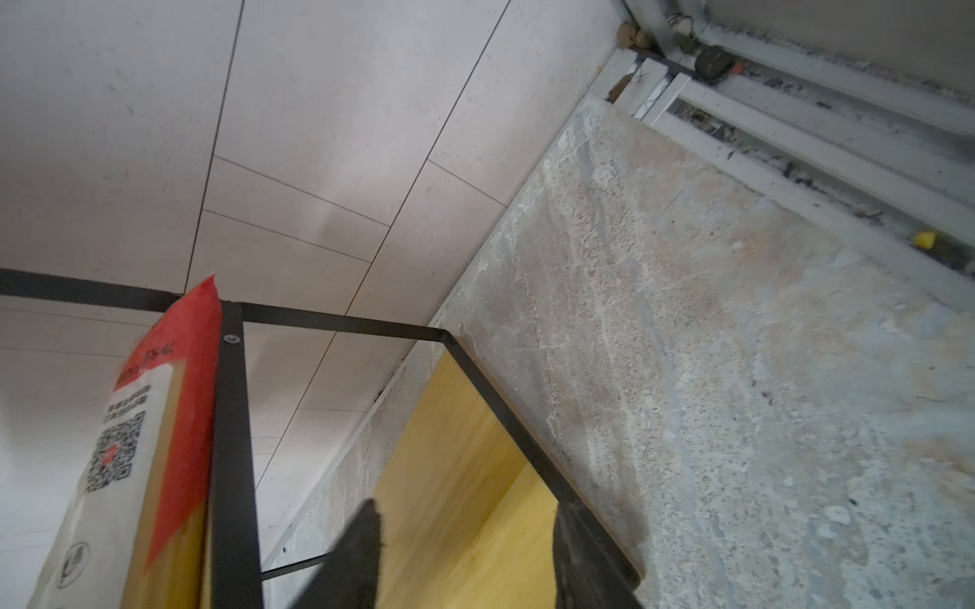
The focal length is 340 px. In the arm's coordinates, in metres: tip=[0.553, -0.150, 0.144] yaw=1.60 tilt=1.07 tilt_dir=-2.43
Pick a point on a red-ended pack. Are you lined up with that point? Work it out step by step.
Red-ended pack: pixel (158, 422)
Where the gripper would land if lowered vertically: (661, 478)
Offset right in the picture ≈ -0.102 m
Offset up in the picture ≈ 0.023 m
Picture right, in the arm's axes = (cos(yaw), sin(yaw)) = (cos(1.60), sin(1.60)) = (-0.029, 1.000)
Picture up, in the arm's axes = (-sin(yaw), cos(yaw)) = (-1.000, -0.029)
Move = offset right · picture right + offset up · picture up = -0.102 · (-0.029, 1.000) + 0.023 · (-1.000, -0.029) = (-0.020, -0.103) m
Target = tip + move = (0.553, -0.150) + (-0.020, -0.103) = (0.533, -0.253) m
Distance to move = √((-0.020)² + (-0.103)²) = 0.105 m
Lined up (within 0.02 m)? 0.105 ≥ 0.02, so no
